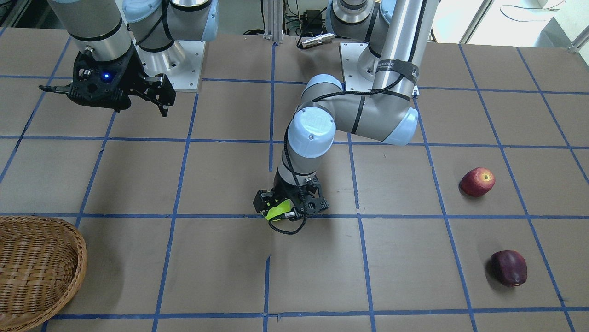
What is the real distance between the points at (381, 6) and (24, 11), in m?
2.713
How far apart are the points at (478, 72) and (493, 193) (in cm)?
49.7
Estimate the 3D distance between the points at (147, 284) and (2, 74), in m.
0.886
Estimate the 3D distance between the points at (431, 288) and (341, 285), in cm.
21.9
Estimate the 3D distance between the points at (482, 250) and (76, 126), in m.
1.202
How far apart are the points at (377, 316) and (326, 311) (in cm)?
12.0
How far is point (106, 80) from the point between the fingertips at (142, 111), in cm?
17.1
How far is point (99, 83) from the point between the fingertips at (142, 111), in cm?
18.0
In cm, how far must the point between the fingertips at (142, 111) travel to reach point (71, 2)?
27.2
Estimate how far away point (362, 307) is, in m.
0.751
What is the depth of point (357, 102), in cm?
59.3
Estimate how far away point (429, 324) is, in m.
0.741
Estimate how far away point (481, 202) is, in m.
0.905
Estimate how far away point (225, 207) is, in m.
0.861
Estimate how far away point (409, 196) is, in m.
0.905
